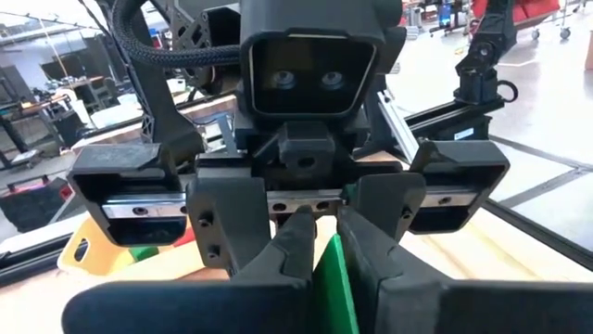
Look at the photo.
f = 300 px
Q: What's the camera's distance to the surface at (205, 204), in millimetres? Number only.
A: 109
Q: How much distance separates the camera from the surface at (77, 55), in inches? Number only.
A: 161.5
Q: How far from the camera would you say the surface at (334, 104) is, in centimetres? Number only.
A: 12.2
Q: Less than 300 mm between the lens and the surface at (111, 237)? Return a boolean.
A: True
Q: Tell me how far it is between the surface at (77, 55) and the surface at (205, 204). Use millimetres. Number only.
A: 5253
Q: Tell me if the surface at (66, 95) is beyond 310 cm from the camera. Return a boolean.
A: True
